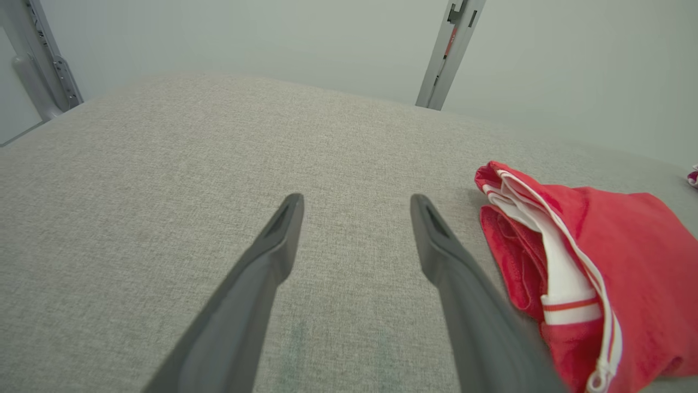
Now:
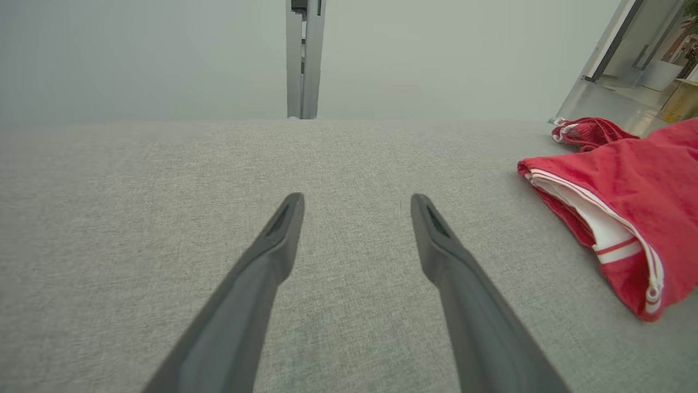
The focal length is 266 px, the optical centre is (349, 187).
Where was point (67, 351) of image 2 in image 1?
[333, 199]
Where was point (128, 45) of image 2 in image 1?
[314, 29]
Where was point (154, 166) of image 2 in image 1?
[355, 117]
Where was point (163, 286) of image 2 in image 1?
[379, 184]
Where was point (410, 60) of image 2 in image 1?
[546, 79]
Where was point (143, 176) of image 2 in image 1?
[350, 121]
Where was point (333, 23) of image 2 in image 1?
[481, 35]
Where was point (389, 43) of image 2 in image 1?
[529, 60]
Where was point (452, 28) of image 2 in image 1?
[599, 55]
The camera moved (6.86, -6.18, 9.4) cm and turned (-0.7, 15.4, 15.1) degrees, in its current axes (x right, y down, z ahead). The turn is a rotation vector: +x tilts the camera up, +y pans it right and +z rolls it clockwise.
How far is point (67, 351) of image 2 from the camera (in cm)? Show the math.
Match in image 1: (333, 199)
Lens distortion: too large to triangulate
Estimated depth ≈ 11.9 cm
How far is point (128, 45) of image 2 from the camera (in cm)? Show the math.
Match in image 1: (314, 29)
Lens distortion: too large to triangulate
Estimated depth ≈ 46.7 cm
